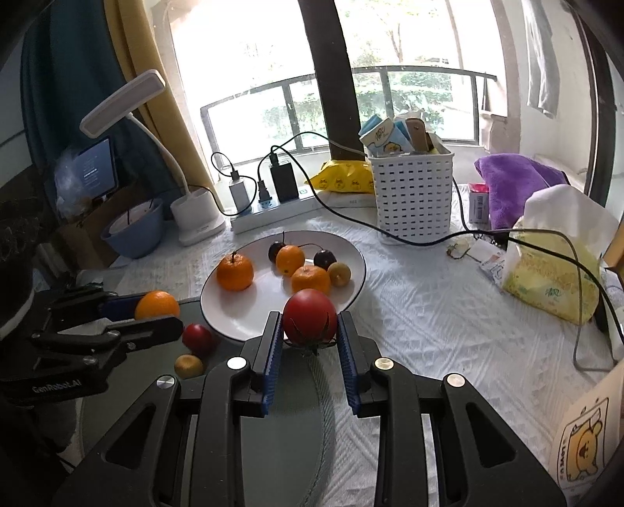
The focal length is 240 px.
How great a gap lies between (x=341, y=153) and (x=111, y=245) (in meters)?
0.51

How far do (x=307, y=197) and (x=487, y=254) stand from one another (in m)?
0.30

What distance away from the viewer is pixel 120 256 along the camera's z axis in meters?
0.45

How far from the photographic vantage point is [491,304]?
0.18m

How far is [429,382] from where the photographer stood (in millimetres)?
68

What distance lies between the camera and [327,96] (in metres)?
0.38

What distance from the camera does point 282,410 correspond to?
15.7 cm

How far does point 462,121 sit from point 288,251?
6.895ft

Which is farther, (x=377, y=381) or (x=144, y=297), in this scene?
(x=144, y=297)

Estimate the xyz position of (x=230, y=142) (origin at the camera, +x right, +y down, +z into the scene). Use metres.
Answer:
(-0.685, -0.984, 1.851)

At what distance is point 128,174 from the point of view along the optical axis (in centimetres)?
50.2

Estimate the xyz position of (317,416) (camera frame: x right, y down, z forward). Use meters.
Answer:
(0.006, 0.120, 0.149)

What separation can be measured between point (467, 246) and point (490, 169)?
0.13 m

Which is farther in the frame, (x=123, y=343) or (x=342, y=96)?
(x=342, y=96)

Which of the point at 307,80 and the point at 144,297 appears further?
the point at 307,80

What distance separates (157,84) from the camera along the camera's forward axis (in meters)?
0.22

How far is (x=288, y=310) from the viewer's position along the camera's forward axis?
0.12 meters

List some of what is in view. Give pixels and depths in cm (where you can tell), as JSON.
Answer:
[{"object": "small yellow-brown fruit", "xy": [188, 366], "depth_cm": 17.9}, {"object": "blue bowl", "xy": [133, 230], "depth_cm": 36.9}, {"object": "tissue pack", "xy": [554, 281]}, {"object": "grey mat", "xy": [289, 437], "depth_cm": 13.8}, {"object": "plate", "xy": [351, 254], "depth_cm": 26.0}, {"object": "white perforated basket", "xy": [413, 195], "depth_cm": 25.0}]
